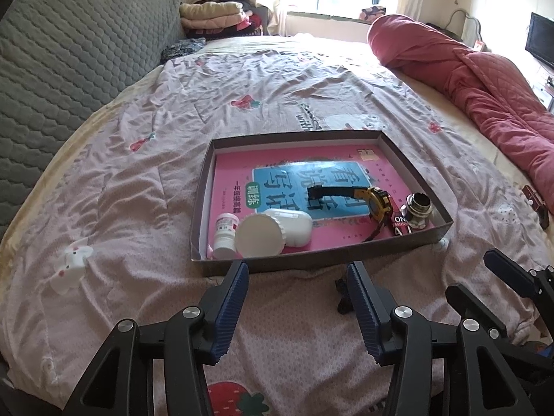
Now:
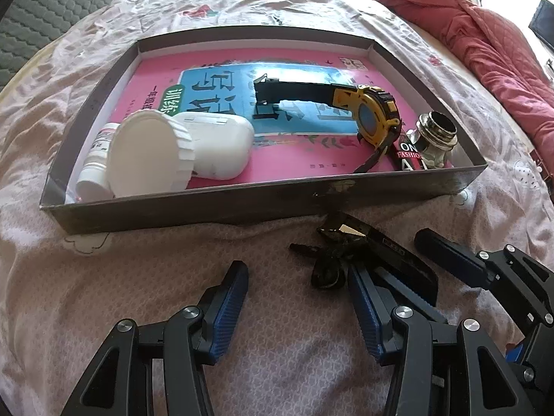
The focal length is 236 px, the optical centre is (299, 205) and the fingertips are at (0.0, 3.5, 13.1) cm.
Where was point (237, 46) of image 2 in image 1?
[286, 146]
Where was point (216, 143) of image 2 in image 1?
[295, 229]
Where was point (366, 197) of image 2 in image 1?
[374, 252]
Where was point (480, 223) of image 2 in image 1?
[450, 260]
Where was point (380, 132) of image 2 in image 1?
[380, 215]
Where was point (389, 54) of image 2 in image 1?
[392, 143]
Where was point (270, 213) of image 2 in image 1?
[324, 263]
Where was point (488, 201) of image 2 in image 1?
[460, 244]
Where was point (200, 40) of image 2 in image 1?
[259, 142]
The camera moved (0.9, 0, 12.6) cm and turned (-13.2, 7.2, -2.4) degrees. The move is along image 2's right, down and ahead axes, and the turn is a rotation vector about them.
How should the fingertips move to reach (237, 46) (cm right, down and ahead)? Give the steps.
Match in image 1: (286, 146)
Lens distortion: too large to triangulate
Depth by eye ≈ 22.2 cm
Right of the camera ≈ -7.2 cm
Down from the camera ≈ -18.4 cm
Offset = (right, down, depth) - fingertips = (-7.2, -18.4, 22.2) - (0.0, 3.5, 13.1) = (-7.2, -21.9, 9.1) cm
Between the fingers? no
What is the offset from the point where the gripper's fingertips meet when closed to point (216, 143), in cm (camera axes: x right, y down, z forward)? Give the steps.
Match in image 1: (295, 229)
Lens distortion: too large to triangulate
Depth by eye ≈ 11.8 cm
Right of the camera ≈ -4.4 cm
Down from the camera ≈ -3.3 cm
Offset = (right, down, depth) - fingertips = (-4.4, -3.3, 11.8) - (0.0, 3.5, 13.1) = (-4.4, -6.8, -1.3) cm
Between the fingers? no
